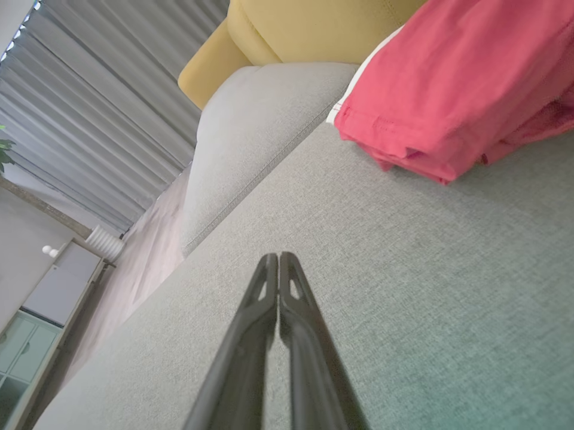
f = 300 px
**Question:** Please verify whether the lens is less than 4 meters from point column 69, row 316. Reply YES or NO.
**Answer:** YES

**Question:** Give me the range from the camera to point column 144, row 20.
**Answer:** About 3.02 meters

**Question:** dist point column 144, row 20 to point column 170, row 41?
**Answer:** About 0.30 meters

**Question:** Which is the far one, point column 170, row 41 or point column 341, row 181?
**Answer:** Point column 170, row 41

